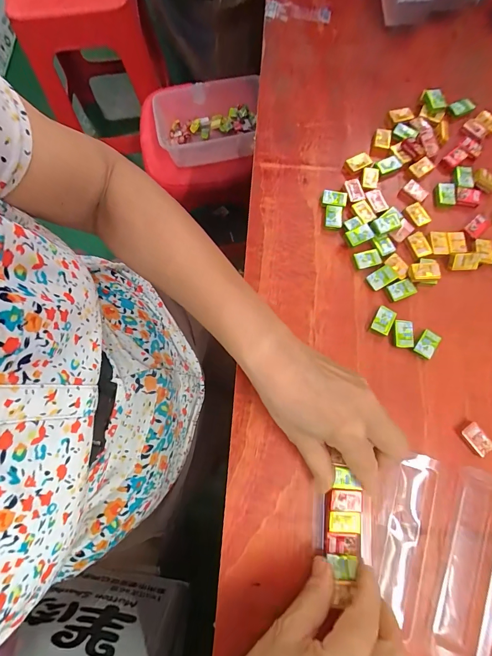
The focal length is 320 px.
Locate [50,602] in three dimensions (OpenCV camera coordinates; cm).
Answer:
(-26.4, 37.0, 43.6)

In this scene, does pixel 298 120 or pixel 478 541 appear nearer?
pixel 478 541

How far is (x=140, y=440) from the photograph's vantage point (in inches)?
11.82

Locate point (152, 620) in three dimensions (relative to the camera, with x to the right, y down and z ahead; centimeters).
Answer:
(-12.8, 40.3, 44.6)

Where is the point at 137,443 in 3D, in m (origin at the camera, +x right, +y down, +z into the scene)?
(-0.100, 0.106, 0.298)

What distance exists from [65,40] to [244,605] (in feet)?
3.93

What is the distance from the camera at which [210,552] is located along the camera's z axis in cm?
78.0

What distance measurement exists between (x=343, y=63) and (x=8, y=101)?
387 millimetres

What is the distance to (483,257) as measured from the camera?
0.32 meters

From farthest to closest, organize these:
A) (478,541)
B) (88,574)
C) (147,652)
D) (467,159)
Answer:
(88,574), (147,652), (467,159), (478,541)

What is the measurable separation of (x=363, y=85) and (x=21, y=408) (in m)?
0.48

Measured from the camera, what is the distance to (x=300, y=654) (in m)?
0.19

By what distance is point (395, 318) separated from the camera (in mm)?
304

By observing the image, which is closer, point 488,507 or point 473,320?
point 488,507

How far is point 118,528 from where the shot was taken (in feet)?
1.01

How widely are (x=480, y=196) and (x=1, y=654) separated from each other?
68.8 centimetres

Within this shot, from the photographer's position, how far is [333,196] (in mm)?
337

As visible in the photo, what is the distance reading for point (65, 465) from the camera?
0.674 ft

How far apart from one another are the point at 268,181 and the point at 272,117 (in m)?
0.09

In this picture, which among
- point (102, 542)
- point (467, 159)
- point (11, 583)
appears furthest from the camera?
point (467, 159)

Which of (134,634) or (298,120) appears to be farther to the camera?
(134,634)

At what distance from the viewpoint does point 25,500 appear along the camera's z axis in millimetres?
181

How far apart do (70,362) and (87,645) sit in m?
0.39
